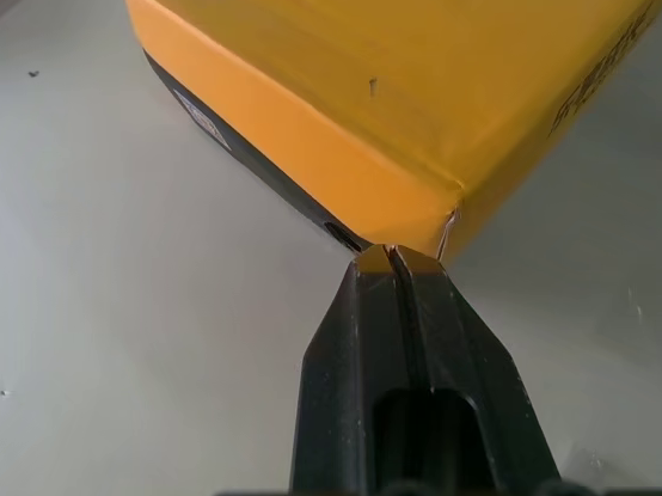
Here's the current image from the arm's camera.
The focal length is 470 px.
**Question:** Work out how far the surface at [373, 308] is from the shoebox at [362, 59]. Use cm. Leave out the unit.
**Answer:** 7.2

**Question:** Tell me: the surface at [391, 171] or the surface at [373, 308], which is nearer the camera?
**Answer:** surface at [373, 308]

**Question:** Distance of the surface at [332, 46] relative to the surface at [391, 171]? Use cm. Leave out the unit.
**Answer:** 4.0

